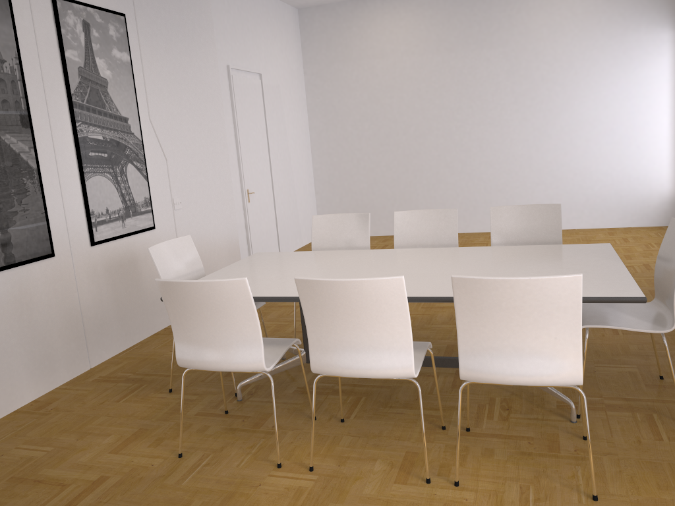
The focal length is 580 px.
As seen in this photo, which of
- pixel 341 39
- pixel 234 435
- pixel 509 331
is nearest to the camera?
pixel 509 331

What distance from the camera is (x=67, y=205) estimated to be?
162 inches

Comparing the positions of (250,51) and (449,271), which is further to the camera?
(250,51)

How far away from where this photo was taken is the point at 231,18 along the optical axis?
22.4ft

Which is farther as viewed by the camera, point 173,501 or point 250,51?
point 250,51

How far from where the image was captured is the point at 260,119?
24.4 ft

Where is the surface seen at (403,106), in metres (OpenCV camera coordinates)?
(0.97, -1.97, 8.57)

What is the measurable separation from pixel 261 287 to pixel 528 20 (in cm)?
637

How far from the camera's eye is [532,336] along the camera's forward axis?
7.43ft

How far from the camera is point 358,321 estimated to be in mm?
2463

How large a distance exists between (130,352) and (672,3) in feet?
24.5

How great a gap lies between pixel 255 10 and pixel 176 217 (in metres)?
3.43

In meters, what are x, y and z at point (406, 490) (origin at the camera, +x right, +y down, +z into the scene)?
(0.29, 1.06, 2.47)

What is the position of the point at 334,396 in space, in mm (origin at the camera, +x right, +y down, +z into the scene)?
(-18, 921, 3457)

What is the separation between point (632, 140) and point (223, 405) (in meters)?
6.66

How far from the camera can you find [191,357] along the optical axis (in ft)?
9.17

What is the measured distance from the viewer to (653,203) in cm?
778

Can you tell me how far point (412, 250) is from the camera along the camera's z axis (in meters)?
3.89

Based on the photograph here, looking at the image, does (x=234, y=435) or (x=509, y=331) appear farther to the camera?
(x=234, y=435)

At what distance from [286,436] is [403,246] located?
1.81 m

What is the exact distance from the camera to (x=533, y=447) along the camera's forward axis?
272 centimetres

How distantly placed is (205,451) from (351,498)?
0.87 metres

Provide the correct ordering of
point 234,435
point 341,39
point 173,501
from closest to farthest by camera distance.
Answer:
point 173,501
point 234,435
point 341,39
